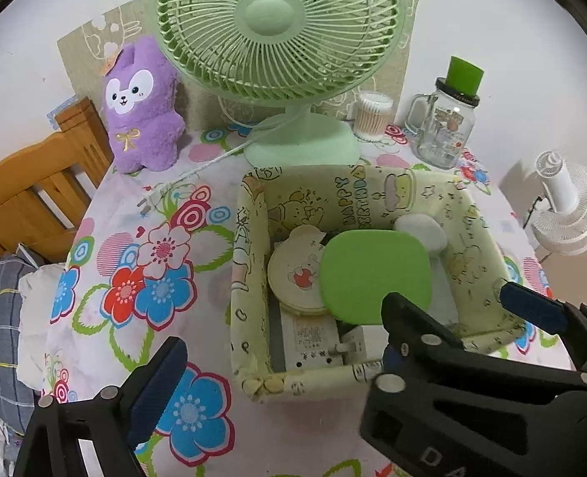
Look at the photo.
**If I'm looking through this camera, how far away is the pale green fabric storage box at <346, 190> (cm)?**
About 20.7 centimeters

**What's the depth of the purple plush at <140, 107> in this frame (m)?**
About 0.278 meters

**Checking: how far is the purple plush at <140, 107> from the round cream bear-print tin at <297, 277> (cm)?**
About 31.7 centimeters

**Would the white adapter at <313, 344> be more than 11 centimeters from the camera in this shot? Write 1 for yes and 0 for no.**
1

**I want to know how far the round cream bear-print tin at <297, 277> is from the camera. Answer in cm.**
About 20.2 centimeters

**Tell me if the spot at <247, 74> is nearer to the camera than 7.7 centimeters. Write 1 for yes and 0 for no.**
0

